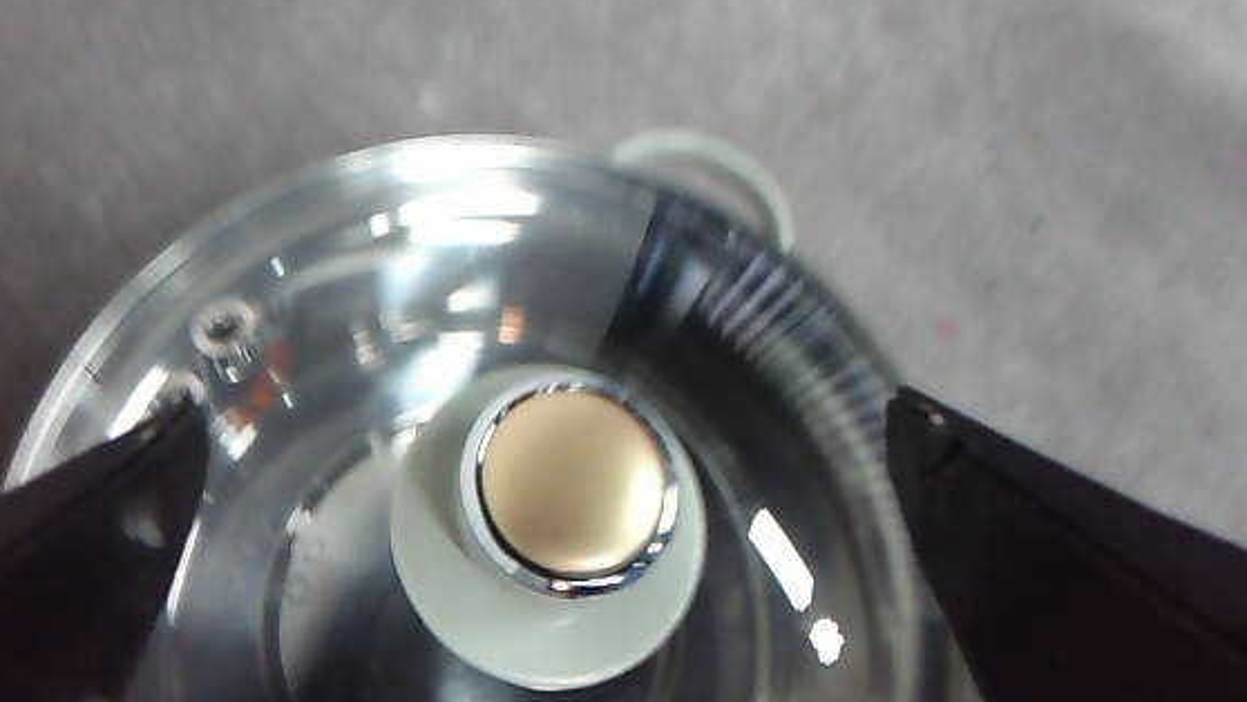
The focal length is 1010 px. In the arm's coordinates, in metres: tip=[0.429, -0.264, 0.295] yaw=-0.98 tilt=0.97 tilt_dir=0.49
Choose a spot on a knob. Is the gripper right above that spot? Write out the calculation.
Knob: at (575, 488)
Going straight down, the gripper lands at: (483, 620)
Gap right in the picture ≈ 0.017 m
Gap up in the picture ≈ 0.021 m
Picture right, in the arm's axes = (cos(yaw), sin(yaw)) = (cos(-0.98), sin(-0.98)) = (0.557, -0.830)
Picture up, in the arm's axes = (-sin(yaw), cos(yaw)) = (0.830, 0.557)
Move = gap right · picture right + gap up · picture up = 0.017 · (0.557, -0.830) + 0.021 · (0.830, 0.557) = (0.027, -0.002) m
New position = tip + move = (0.429, -0.264) + (0.027, -0.002) = (0.456, -0.266) m
Distance to move = √(0.027² + (-0.002)²) = 0.027 m
Lined up (within 0.02 m)? 0.027 ≥ 0.02, so no
